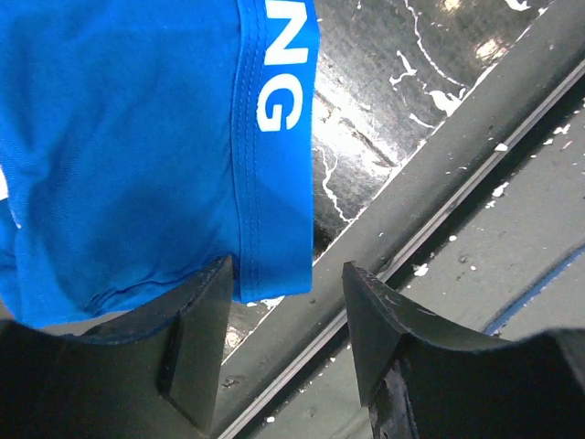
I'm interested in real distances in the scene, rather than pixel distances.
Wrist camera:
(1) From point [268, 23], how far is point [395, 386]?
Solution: 11 cm
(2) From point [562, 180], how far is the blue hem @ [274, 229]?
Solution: 13 cm
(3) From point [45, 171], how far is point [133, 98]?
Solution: 4 cm
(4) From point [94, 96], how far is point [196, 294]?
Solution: 7 cm
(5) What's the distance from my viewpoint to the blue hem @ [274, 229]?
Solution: 14 cm
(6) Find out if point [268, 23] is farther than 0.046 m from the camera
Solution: yes
